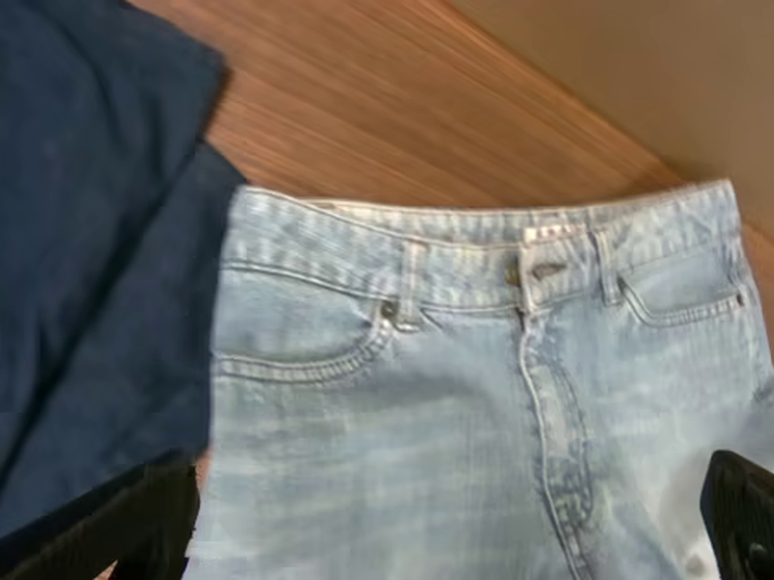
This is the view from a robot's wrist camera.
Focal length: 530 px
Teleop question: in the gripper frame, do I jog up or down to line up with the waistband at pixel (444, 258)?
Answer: down
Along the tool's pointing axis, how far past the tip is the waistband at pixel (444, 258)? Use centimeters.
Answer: 21.2 centimeters
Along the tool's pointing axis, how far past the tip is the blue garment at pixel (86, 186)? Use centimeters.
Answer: 15.5 centimeters
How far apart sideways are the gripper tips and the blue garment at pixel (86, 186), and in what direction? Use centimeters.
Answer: left: 16.3 centimeters
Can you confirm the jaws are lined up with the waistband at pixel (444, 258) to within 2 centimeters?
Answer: nope
